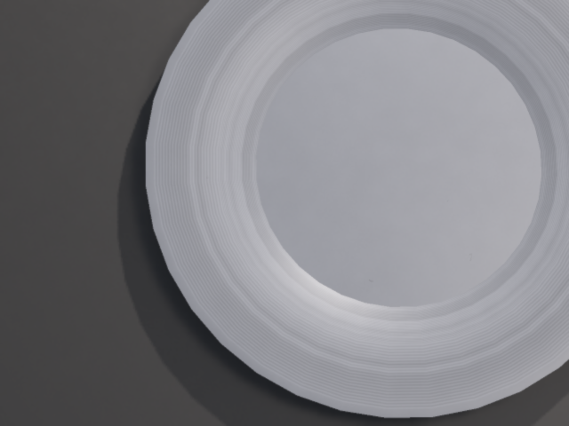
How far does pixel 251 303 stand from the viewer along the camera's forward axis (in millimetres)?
477

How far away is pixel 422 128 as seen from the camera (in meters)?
0.50

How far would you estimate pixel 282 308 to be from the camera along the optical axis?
0.48 meters

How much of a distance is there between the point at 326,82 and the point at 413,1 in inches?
1.87

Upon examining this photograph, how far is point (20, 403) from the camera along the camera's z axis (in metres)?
0.48

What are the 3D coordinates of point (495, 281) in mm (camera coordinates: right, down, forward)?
(81, 27, 485)

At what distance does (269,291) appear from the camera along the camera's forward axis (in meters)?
0.48

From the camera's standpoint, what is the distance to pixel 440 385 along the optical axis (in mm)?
470

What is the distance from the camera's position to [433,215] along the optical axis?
0.49 metres

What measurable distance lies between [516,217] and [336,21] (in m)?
0.11

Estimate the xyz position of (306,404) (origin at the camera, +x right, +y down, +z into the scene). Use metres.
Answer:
(0.008, 0.073, 0.482)

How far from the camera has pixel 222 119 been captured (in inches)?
19.35

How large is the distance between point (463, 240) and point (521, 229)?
23 millimetres

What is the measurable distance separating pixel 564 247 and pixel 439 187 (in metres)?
0.05

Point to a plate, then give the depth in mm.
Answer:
[372, 194], 492 mm
